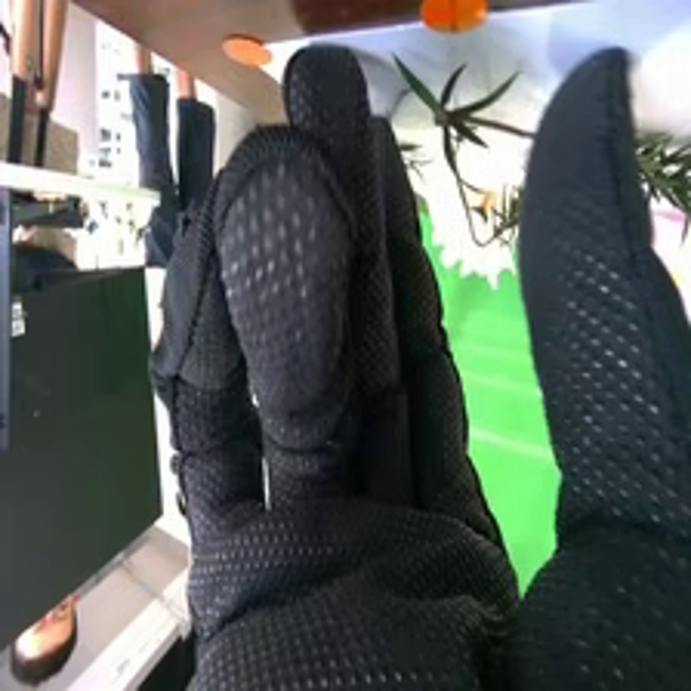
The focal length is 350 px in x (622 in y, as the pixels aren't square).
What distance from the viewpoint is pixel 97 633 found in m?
2.447

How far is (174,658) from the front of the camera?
8.891 feet

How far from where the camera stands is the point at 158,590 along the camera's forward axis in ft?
9.144

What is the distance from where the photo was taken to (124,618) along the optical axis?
2.572 metres
